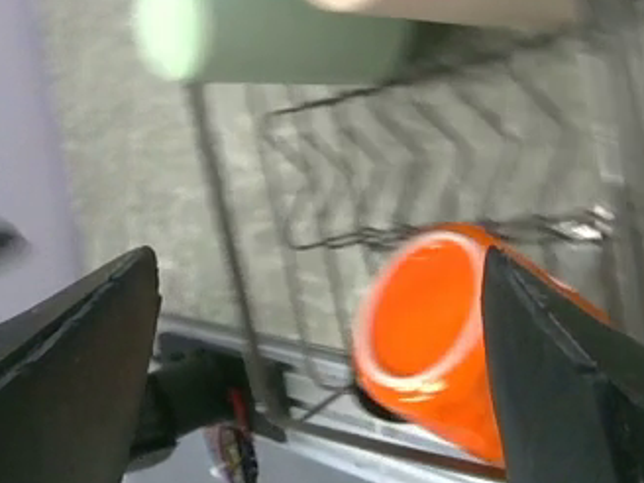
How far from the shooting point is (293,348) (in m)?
0.633

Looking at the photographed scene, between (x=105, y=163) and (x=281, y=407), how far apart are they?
33.6 cm

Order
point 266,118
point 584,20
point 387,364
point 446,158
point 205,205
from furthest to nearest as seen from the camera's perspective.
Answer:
point 205,205
point 266,118
point 446,158
point 584,20
point 387,364

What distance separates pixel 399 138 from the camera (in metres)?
0.489

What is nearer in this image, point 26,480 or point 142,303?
point 26,480

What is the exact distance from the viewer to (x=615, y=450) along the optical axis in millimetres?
75

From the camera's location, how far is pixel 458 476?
0.520m

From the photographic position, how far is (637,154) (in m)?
0.371

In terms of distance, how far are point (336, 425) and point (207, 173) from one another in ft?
0.743

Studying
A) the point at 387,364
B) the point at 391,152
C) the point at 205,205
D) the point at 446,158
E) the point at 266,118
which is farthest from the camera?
the point at 205,205

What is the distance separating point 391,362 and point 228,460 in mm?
446

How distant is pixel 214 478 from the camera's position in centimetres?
78.3

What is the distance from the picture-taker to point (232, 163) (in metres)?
0.640

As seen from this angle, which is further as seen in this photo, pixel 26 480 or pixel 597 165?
pixel 597 165

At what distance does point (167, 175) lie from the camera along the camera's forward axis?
0.727 meters

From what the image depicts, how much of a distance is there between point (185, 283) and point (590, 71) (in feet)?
1.542

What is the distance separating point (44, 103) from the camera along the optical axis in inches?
35.23

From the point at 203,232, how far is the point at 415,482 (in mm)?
285

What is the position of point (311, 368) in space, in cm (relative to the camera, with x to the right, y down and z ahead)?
(-0.8, 9.8, 61.5)

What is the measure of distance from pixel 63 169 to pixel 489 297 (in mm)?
845

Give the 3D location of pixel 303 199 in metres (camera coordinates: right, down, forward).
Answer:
(-0.014, -0.032, 0.578)

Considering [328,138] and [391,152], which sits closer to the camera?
[391,152]

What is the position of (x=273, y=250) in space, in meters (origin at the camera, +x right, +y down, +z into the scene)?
(-0.038, 0.006, 0.623)
